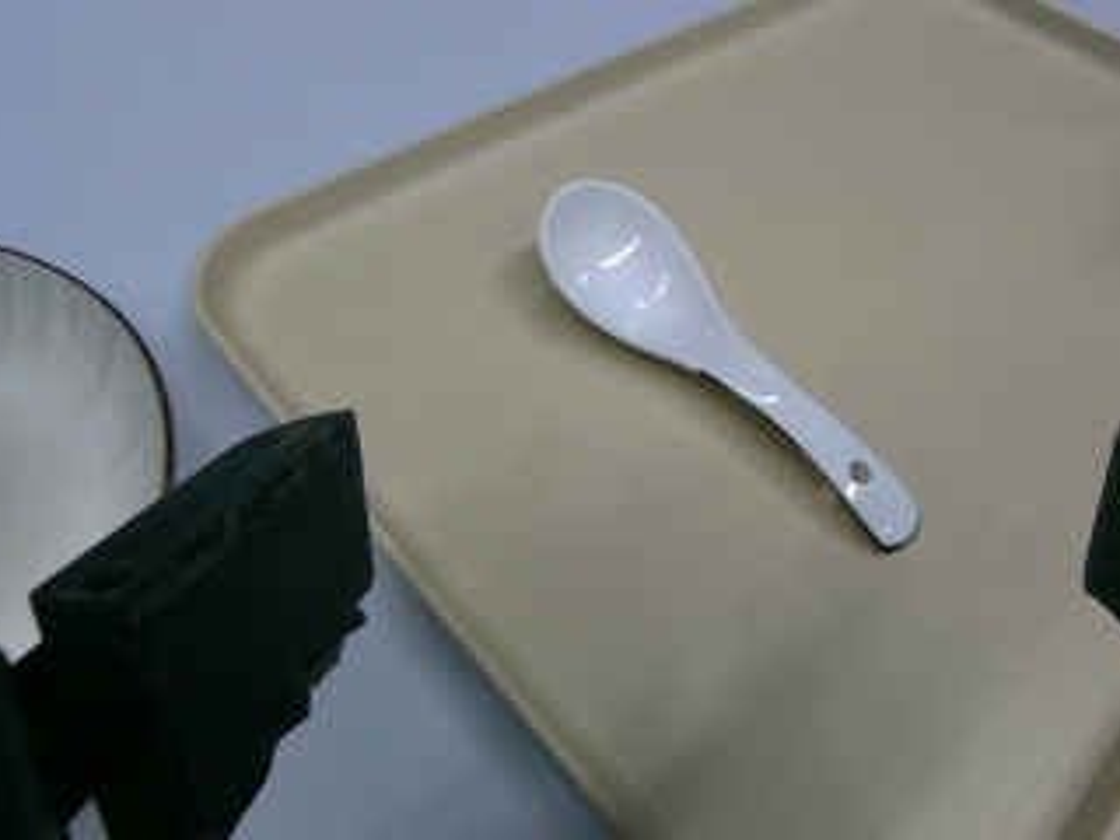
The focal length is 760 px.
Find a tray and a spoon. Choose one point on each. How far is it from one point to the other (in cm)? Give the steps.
Tray: at (1037, 250), depth ≈ 26.9 cm
Spoon: at (617, 260), depth ≈ 22.3 cm
Gap across the image ≈ 14.7 cm
Depth gap = 26.9 - 22.3 = 4.6 cm
Straight-line distance = √(gap across the image² + depth gap²) = √(14.7² + 4.6²) = 15.4 cm
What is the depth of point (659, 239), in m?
0.23
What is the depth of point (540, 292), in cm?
23.3
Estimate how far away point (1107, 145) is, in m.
0.31
